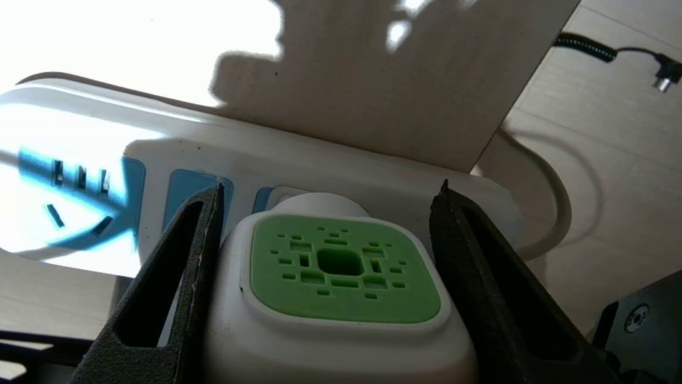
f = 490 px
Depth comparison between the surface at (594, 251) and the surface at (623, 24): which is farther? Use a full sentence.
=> Of the surface at (594, 251) and the surface at (623, 24), the one with the larger depth is the surface at (594, 251).
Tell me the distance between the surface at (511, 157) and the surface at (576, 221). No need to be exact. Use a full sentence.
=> The actual distance between the surface at (511, 157) and the surface at (576, 221) is close to 24 cm.
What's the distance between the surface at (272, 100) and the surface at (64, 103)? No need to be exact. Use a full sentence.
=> A string stretched from the surface at (272, 100) to the surface at (64, 103) would measure 6 cm.
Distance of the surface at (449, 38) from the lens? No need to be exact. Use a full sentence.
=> From where the picture was taken, the surface at (449, 38) is about 16 cm away.
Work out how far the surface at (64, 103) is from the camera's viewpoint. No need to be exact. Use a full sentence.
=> From the lens, the surface at (64, 103) is about 14 cm away.
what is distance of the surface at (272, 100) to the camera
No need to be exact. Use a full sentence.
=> The surface at (272, 100) lies at roughly 16 cm from the camera.
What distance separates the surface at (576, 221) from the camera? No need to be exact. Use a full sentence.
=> The scene depth at the surface at (576, 221) is 112 cm.
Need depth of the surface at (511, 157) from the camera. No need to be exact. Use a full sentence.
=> The estimated depth of the surface at (511, 157) from the camera is 102 cm.
